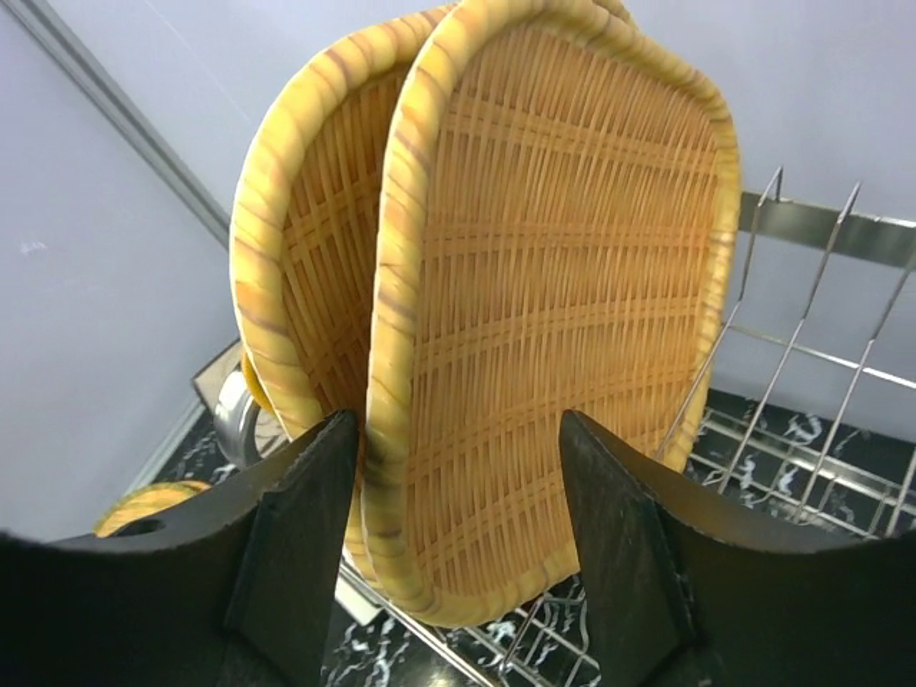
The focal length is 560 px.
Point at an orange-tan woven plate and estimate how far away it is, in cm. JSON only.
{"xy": [307, 196], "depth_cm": 13.1}
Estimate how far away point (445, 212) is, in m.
0.149
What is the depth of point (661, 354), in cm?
25.9
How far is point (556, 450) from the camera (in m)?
0.221
